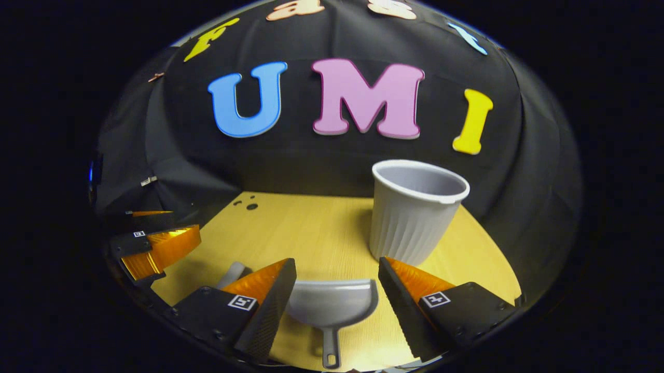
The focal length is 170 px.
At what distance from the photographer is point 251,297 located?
0.072 metres

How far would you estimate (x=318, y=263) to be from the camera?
41.2cm

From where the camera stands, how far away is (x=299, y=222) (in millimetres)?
586

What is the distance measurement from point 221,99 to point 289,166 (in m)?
0.463

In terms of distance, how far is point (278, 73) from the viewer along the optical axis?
413mm

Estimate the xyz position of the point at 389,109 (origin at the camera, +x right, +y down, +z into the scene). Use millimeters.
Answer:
(192, -311, 477)

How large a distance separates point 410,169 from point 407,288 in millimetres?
432

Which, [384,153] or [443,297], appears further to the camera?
[384,153]

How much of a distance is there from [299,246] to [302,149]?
39.4 centimetres

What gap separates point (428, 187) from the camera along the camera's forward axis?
0.436 meters

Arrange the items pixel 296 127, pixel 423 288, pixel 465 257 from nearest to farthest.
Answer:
1. pixel 423 288
2. pixel 465 257
3. pixel 296 127

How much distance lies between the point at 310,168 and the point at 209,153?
20.91 inches

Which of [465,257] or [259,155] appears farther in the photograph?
[259,155]

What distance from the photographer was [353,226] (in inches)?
22.13

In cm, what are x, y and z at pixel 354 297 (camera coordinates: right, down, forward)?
(4.9, 27.7, 30.3)

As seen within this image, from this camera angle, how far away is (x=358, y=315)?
0.257m

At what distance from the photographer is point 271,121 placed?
0.534 meters

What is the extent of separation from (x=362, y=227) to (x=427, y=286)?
0.487 metres

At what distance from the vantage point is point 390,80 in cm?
41.2

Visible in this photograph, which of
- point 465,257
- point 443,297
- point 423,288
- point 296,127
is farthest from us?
point 296,127

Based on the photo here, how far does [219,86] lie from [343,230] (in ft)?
2.668

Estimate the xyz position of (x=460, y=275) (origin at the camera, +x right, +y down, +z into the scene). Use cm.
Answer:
(36.8, 27.8, 31.0)
